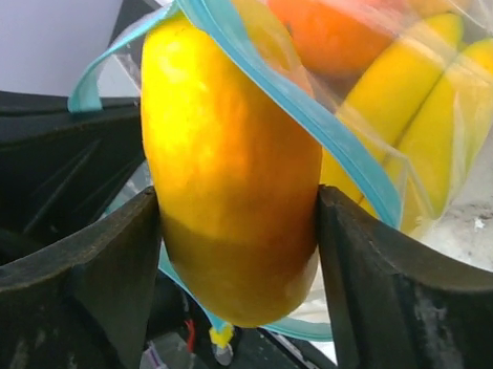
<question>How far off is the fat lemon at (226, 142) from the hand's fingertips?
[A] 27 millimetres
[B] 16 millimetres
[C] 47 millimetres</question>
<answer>[C]</answer>
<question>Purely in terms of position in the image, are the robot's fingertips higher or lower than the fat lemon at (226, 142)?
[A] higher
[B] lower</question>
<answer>[B]</answer>
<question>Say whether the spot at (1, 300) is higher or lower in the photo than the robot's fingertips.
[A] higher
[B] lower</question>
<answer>[B]</answer>
